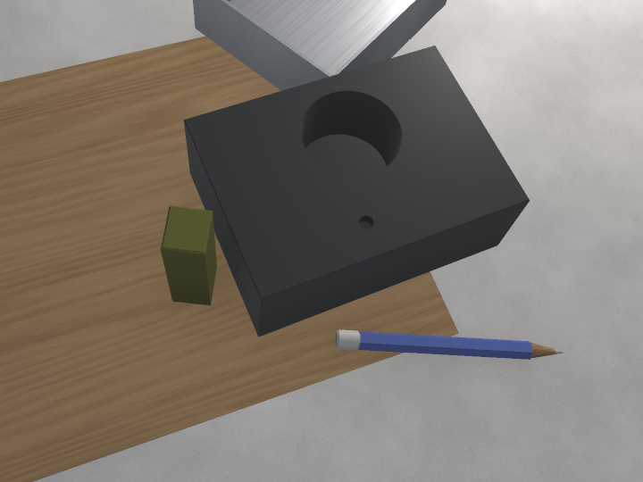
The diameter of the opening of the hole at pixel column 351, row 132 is 1.8 inches.
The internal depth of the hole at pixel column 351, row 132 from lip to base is 1.4 inches.
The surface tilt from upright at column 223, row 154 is 90 deg.
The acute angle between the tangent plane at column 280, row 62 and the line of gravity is 0 deg.
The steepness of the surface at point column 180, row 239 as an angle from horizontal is 0 deg.
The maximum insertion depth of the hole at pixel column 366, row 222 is 0.2 inches.
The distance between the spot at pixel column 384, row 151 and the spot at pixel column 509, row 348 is 4.5 inches.
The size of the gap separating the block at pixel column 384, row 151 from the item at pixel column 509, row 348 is 0.5 inches.
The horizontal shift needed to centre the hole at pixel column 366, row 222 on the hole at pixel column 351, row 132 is 1.8 inches.
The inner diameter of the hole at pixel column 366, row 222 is 0.3 inches.
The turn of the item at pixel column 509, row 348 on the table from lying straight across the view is 2 deg.
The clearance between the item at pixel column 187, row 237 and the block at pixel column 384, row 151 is 0.2 inches.
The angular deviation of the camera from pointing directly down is 26 deg.
